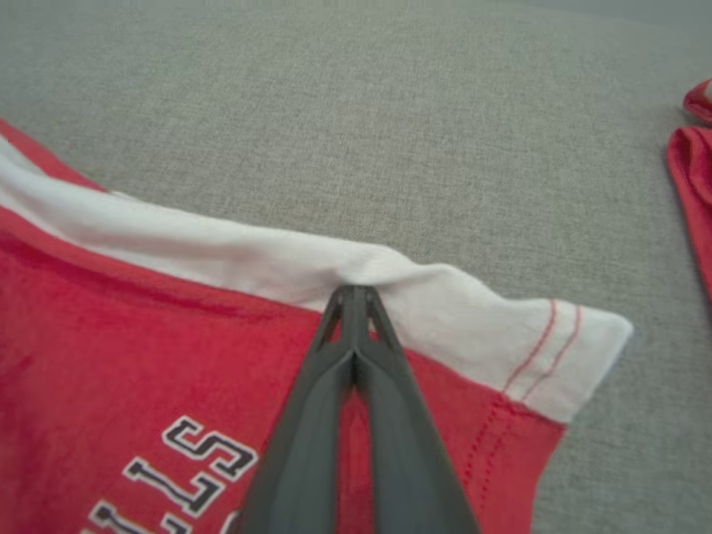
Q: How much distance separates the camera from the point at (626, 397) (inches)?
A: The camera is 4.5 inches from the point at (626, 397).
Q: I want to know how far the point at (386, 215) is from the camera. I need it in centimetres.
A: It's about 14.4 centimetres away.
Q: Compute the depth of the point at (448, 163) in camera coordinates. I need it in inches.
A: 6.3 inches or so.
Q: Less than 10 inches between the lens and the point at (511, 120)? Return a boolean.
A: True
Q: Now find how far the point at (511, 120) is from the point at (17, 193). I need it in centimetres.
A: Roughly 20.2 centimetres in a straight line.
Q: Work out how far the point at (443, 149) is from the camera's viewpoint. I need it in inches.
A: 6.5 inches.
